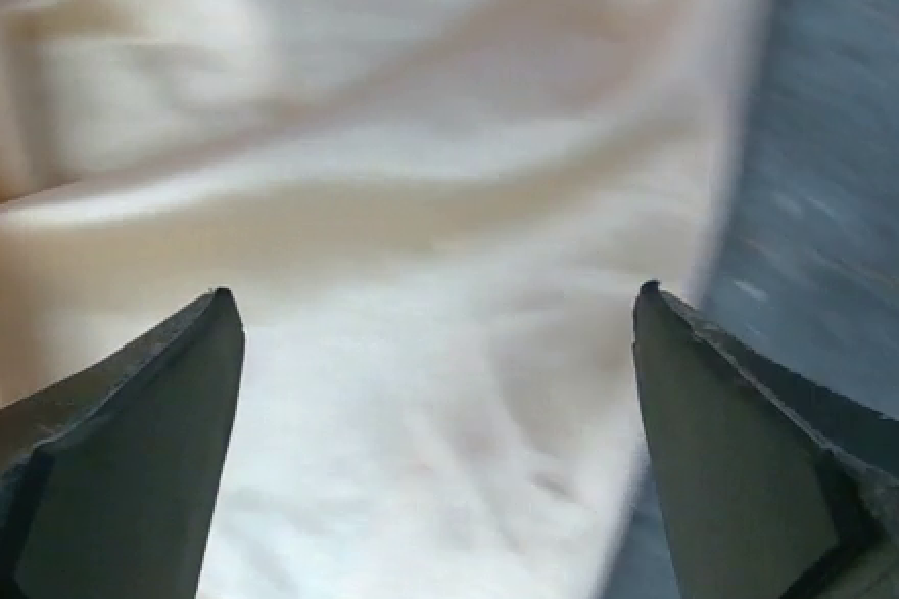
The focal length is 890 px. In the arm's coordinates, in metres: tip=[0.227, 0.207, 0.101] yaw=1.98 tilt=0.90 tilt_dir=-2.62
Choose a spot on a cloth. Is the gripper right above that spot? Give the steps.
Cloth: at (248, 5)
Going straight down, the gripper lands at: (484, 274)
Error right in the picture ≈ -0.066 m
Error up in the picture ≈ 0.074 m
Picture right, in the arm's axes = (cos(yaw), sin(yaw)) = (cos(1.98), sin(1.98)) = (-0.398, 0.917)
Picture up, in the arm's axes = (-sin(yaw), cos(yaw)) = (-0.917, -0.398)
Move = error right × picture right + error up × picture up = -0.066 × (-0.398, 0.917) + 0.074 × (-0.917, -0.398) = (-0.042, -0.090) m
Goal = tip + move = (0.227, 0.207) + (-0.042, -0.090) = (0.185, 0.117) m
Length of the move = √((-0.042)² + (-0.090)²) = 0.099 m
Lined up (within 0.02 m)? 0.099 ≥ 0.02, so no
